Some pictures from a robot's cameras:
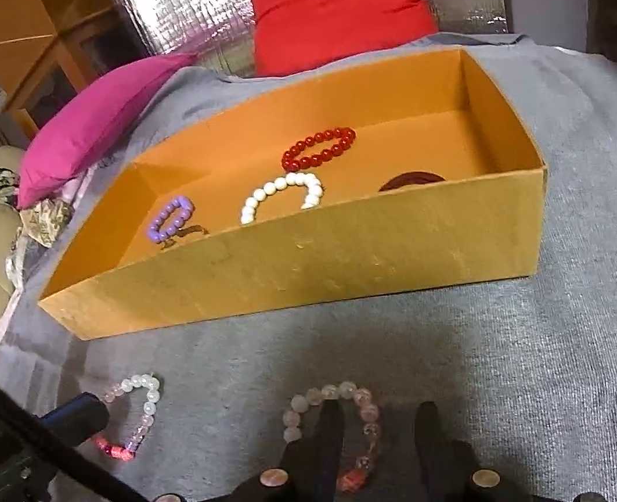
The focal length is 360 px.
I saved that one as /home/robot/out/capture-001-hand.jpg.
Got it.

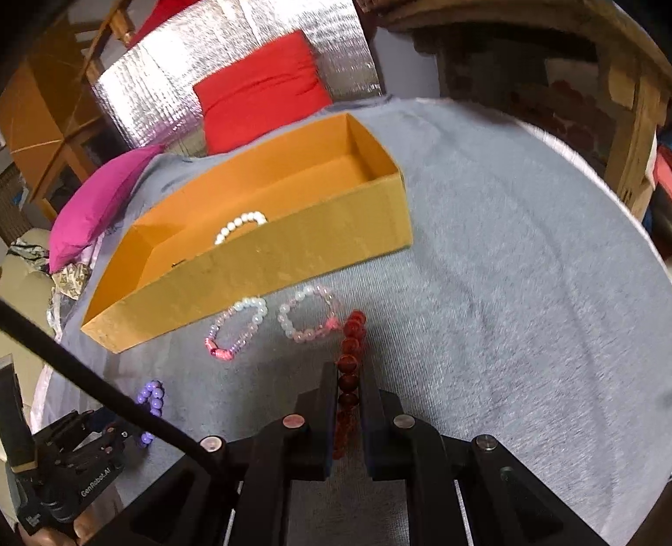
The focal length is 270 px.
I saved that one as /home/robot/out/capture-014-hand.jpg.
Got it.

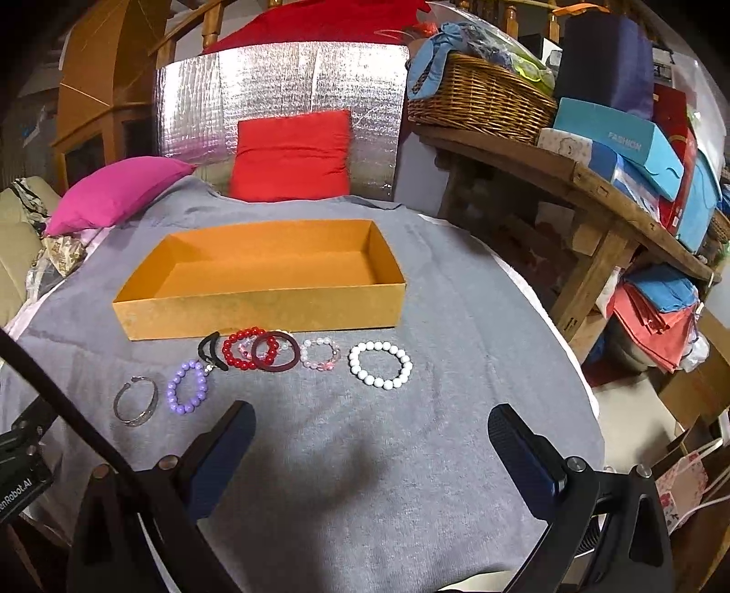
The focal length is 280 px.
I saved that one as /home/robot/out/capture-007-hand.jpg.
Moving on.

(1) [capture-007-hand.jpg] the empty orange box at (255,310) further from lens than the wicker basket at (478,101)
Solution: No
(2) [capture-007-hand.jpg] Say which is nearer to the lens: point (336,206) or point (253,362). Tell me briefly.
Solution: Point (253,362), by the look of it.
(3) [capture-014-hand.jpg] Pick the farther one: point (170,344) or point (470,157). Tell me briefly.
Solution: Point (470,157).
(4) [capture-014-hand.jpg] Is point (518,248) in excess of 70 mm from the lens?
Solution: Yes
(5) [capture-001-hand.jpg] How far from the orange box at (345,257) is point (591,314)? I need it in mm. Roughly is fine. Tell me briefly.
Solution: Looks like 118 mm.
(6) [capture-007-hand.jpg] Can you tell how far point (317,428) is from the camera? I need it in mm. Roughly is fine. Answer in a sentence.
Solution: It's about 228 mm away.
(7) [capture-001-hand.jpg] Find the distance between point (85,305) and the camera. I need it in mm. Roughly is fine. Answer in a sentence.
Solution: That's 232 mm.
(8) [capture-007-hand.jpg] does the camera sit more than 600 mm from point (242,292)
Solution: No
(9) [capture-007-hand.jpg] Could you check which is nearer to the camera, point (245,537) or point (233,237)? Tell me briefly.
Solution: Point (245,537), I think.
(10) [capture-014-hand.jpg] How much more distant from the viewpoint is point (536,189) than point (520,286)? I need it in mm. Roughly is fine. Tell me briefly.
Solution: Close to 53 mm.
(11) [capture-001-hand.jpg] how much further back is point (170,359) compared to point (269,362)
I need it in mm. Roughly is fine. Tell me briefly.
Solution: By about 35 mm.
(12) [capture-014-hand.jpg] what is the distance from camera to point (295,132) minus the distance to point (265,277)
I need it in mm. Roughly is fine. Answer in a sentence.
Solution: Point (295,132) is farther by 104 mm.
